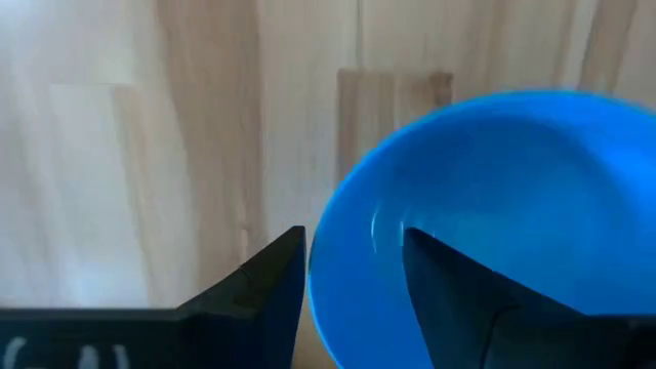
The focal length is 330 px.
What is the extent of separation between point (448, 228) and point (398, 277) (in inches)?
1.12

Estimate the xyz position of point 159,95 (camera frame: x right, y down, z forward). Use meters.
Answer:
(-0.072, -0.039, 0.139)

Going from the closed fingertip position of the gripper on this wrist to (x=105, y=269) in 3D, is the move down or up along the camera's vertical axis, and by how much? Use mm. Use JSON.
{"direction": "down", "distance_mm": 22}

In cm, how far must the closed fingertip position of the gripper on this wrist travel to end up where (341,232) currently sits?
1.0

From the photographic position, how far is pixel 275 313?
66 mm

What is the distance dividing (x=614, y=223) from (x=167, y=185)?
0.591 ft

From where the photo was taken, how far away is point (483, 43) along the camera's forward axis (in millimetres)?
115

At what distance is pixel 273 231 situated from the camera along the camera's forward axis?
0.15 m

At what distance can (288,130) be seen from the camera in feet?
0.44

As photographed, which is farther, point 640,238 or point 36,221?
point 36,221

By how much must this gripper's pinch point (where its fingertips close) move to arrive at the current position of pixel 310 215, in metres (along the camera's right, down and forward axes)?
(-0.019, -0.008, 0.034)

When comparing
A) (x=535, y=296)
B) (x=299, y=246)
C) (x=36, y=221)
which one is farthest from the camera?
(x=36, y=221)

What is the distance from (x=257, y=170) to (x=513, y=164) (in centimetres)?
10.0

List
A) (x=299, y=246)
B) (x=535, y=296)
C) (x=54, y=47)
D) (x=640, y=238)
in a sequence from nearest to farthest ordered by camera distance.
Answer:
(x=535, y=296) < (x=299, y=246) < (x=640, y=238) < (x=54, y=47)

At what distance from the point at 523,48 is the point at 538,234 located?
0.229ft

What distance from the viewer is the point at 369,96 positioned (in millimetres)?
126

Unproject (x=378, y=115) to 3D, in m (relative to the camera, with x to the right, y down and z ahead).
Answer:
(0.019, -0.028, 0.128)

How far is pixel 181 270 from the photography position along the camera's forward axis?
6.42 inches

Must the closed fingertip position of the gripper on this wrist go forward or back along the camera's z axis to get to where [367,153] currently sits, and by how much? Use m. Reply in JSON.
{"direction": "forward", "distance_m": 0.022}

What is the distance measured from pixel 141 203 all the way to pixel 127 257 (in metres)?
0.03

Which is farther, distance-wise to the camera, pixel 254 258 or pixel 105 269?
pixel 105 269

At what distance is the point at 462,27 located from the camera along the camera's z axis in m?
0.12

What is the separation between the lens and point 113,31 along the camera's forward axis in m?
0.13

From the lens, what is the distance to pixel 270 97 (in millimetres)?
132

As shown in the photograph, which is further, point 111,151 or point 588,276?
point 111,151

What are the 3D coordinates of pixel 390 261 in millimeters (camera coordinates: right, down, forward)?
(24, 29, 135)
